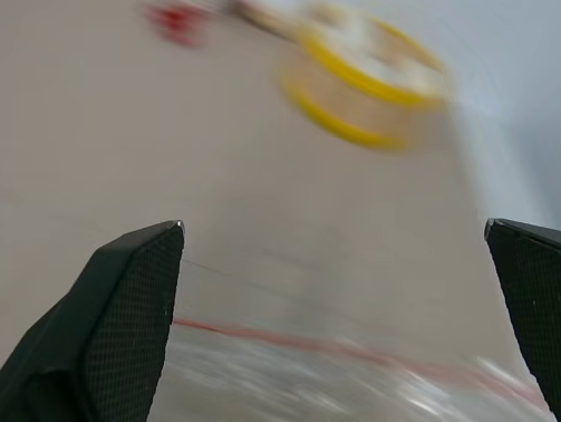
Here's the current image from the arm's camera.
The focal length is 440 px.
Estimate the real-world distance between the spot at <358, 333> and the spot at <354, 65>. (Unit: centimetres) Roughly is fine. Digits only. 23
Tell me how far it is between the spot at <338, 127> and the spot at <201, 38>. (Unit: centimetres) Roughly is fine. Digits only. 17
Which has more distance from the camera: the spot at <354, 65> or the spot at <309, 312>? spot at <354, 65>
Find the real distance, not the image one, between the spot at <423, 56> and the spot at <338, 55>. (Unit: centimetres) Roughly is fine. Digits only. 12
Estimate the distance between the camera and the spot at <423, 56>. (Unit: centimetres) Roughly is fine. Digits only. 45
